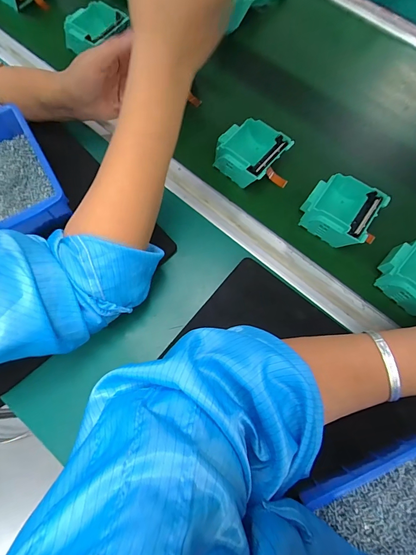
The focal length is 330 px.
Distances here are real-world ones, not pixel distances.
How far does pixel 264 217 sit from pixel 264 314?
13.3 centimetres

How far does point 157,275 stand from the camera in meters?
0.390

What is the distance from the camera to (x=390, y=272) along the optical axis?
0.369 metres

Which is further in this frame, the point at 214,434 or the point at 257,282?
the point at 257,282

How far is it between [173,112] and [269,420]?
256 mm

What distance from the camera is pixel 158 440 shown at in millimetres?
201

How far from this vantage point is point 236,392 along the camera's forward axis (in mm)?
263

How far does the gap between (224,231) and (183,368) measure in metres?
0.208

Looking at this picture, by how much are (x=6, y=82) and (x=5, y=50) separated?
16.0 cm

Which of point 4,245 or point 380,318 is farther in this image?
point 380,318

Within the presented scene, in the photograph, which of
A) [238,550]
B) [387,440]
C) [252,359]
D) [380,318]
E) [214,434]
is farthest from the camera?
[380,318]

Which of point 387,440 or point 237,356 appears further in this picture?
point 387,440

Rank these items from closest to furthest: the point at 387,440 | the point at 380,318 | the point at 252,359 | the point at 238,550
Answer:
the point at 238,550
the point at 252,359
the point at 387,440
the point at 380,318

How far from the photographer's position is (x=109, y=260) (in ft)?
0.939

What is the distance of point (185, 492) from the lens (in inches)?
7.19

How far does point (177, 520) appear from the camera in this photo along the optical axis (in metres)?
0.166

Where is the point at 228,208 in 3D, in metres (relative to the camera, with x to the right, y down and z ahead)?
(0.026, -0.087, 0.415)

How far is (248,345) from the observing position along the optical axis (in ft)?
0.878

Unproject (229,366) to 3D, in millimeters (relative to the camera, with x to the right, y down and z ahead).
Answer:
(16, 68, 253)

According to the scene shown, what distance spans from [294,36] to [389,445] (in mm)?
580

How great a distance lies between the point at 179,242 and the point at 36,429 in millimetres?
250

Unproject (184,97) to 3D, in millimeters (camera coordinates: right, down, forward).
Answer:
(-20, -152, 281)

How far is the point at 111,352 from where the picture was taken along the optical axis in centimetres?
36.5
